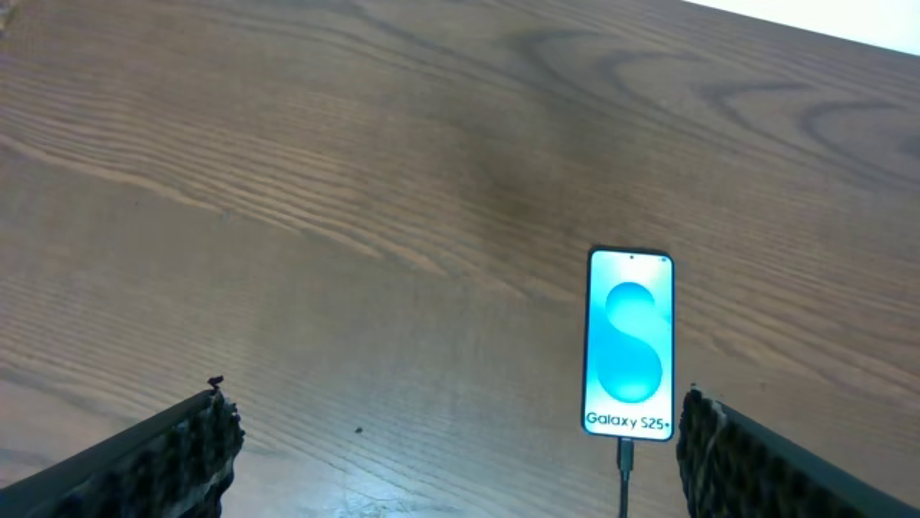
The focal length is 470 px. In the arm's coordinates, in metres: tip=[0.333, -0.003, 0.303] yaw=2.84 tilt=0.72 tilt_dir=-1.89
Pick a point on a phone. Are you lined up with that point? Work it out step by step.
Phone: at (627, 387)
Spot straight below the gripper: (455, 393)
Error right in the picture ≈ 0.144 m
Error up in the picture ≈ 0.005 m
Picture right, in the arm's axes = (cos(yaw), sin(yaw)) = (cos(2.84), sin(2.84)) = (-0.955, 0.297)
Picture up, in the arm's axes = (-sin(yaw), cos(yaw)) = (-0.297, -0.955)
Move = error right × picture right + error up × picture up = 0.144 × (-0.955, 0.297) + 0.005 × (-0.297, -0.955) = (-0.139, 0.038) m
Target = tip + move = (0.333, -0.003) + (-0.139, 0.038) = (0.194, 0.035) m
Distance to move = √((-0.139)² + 0.038²) = 0.144 m
Lined up (within 0.02 m)? 0.144 ≥ 0.02, so no
